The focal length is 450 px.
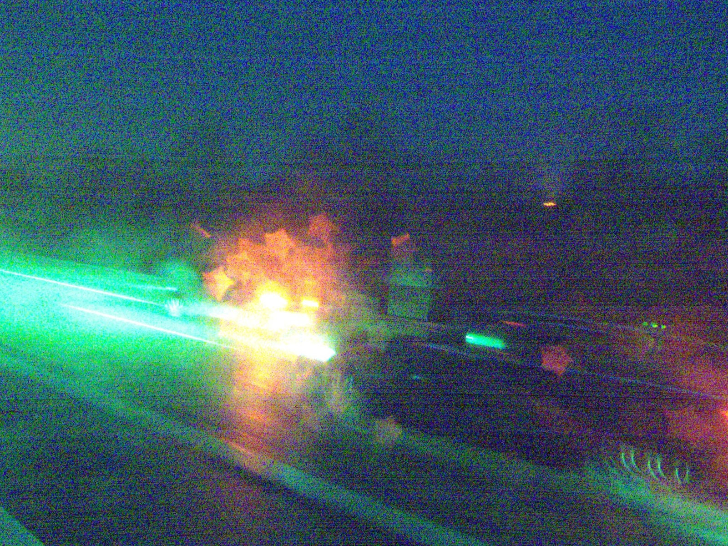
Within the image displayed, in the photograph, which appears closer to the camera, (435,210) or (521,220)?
(521,220)

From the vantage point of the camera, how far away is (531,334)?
162 inches

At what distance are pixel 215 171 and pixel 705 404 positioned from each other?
30.0m

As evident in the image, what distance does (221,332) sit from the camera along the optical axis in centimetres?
1095

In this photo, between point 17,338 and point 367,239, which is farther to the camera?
point 367,239

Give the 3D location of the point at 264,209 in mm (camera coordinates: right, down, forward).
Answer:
(-6354, -3867, 28988)

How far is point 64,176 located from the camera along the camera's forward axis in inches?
1730

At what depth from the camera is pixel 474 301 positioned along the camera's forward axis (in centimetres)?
1932

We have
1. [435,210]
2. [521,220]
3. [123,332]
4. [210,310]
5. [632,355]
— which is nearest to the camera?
[632,355]

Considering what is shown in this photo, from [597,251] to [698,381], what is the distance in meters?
17.1

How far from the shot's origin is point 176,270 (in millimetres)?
29976

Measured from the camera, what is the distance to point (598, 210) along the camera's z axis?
1688 centimetres

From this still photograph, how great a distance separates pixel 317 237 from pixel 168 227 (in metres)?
9.49

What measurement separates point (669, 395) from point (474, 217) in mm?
18346

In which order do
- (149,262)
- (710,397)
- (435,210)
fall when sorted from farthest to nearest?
(149,262), (435,210), (710,397)

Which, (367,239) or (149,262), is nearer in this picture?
(367,239)

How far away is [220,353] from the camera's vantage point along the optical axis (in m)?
8.07

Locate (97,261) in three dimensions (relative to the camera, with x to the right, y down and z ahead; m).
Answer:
(-19.09, -0.76, 32.62)

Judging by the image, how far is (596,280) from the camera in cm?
2036

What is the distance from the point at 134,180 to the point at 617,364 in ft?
101

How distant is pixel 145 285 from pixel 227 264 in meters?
5.54

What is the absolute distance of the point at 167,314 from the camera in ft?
41.7

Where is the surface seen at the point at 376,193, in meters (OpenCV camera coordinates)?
(0.60, -3.62, 21.23)
